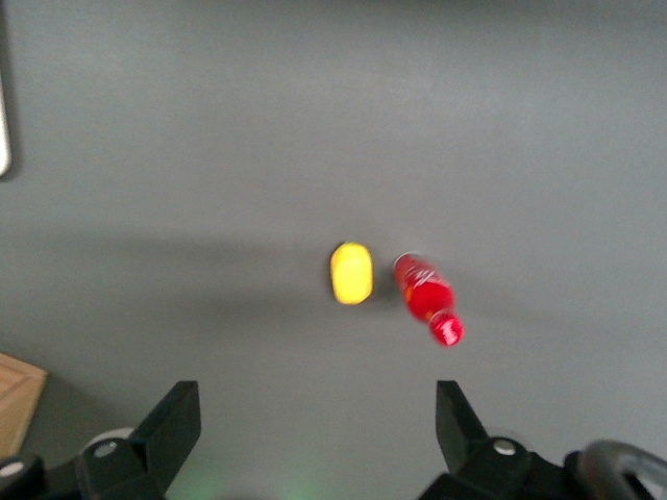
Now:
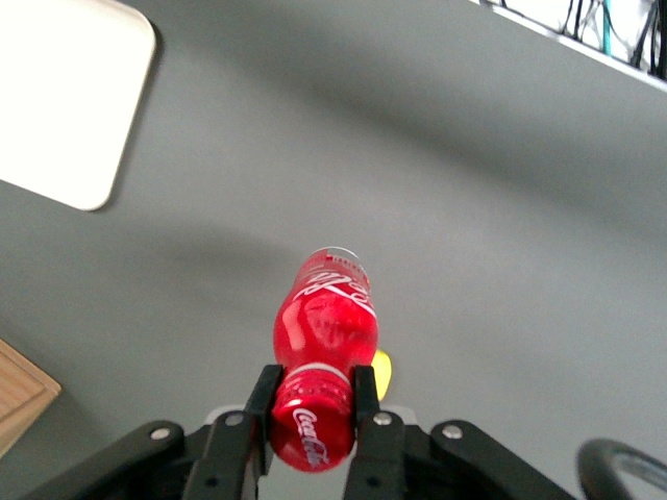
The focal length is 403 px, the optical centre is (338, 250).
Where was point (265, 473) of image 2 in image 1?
on the gripper
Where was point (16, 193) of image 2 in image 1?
out of view
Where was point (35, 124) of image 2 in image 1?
out of view
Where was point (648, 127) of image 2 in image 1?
out of view
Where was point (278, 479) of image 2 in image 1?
[293, 405]
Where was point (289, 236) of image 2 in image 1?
[213, 142]
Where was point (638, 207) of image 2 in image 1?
out of view
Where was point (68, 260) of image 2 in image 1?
out of view
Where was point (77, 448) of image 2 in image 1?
[87, 425]
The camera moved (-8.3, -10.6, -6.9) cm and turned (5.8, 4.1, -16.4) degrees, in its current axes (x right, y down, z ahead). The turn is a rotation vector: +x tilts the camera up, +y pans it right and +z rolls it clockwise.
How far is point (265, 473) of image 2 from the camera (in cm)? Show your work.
Same point in image 1: it moves with the camera, so can't triangulate
Estimated depth: about 12.3 cm
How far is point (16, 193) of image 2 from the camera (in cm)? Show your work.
Same point in image 1: out of view, so can't triangulate
Estimated depth: about 53.9 cm
